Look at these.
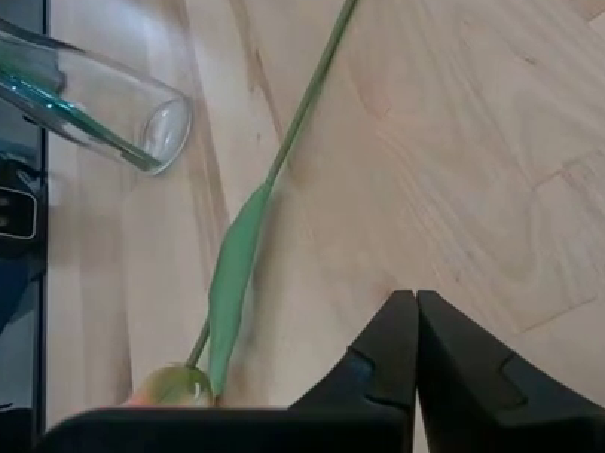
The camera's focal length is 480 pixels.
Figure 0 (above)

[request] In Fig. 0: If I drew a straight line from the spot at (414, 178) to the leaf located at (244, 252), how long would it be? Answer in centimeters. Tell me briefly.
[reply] ~8.9 centimetres
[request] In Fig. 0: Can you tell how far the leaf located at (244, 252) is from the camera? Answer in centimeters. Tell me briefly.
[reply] 23.6 centimetres from the camera.
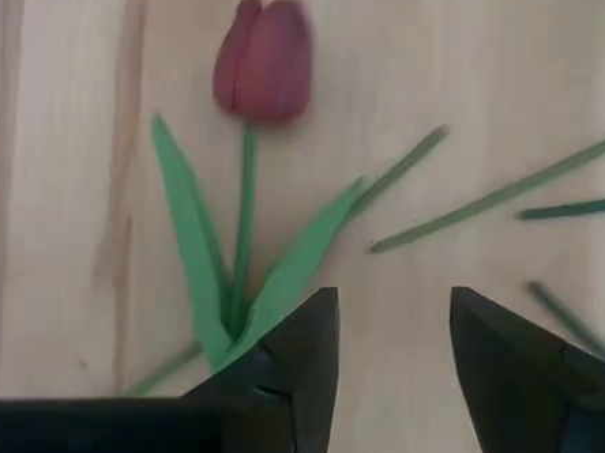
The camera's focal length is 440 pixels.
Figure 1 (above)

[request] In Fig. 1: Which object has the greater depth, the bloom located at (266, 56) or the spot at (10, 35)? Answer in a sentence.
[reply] The spot at (10, 35) is further away.
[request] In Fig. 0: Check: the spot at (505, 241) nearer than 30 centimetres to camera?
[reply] Yes.
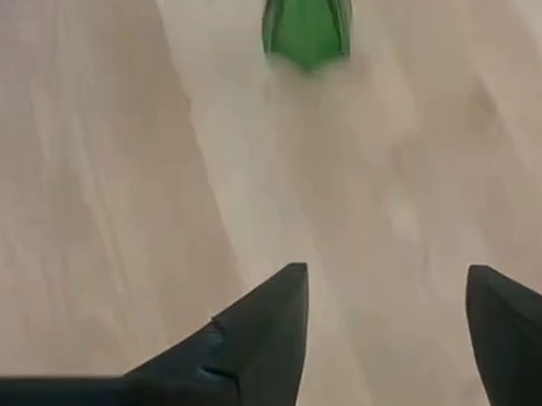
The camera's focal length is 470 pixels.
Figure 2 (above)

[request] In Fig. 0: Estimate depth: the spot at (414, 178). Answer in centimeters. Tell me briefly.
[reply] About 20.0 centimetres from the camera.
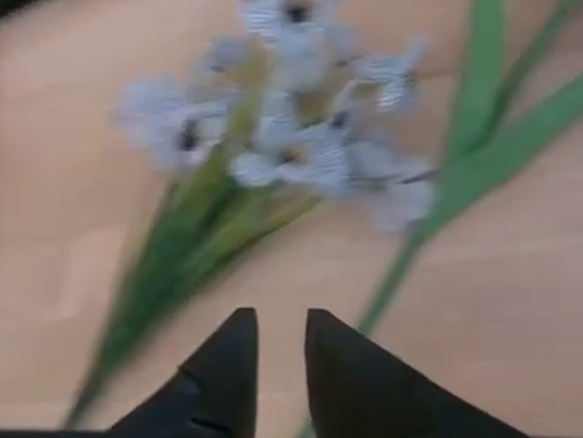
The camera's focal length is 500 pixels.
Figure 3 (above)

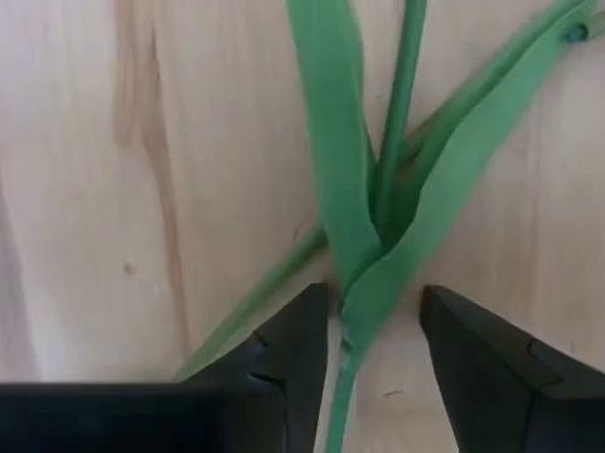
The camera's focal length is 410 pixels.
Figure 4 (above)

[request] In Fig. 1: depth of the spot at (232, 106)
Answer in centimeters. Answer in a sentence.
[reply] I'd estimate 16.6 centimetres.
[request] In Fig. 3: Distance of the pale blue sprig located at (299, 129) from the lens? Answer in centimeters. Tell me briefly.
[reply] Maybe 21.7 centimetres.
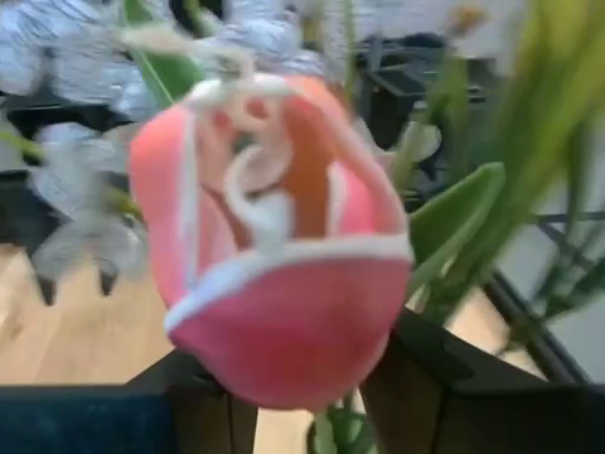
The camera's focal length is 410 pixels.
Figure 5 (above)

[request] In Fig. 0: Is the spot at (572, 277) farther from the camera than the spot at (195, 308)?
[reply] No.
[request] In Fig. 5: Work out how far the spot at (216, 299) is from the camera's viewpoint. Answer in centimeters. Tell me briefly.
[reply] 5.8 centimetres or so.
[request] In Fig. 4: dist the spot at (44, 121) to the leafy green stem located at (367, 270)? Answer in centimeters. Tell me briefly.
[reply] Somewhere around 8.9 centimetres.
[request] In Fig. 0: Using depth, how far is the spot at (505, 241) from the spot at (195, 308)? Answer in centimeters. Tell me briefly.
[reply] Around 17.0 centimetres.
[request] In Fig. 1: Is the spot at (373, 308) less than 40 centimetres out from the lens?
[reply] Yes.
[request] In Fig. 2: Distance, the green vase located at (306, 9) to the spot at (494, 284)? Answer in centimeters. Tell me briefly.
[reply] About 23.2 centimetres, straight-line.
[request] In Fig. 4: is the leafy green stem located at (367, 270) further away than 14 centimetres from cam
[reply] No.
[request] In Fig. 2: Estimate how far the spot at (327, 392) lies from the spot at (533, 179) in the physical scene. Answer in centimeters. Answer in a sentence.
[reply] It's about 18.4 centimetres.
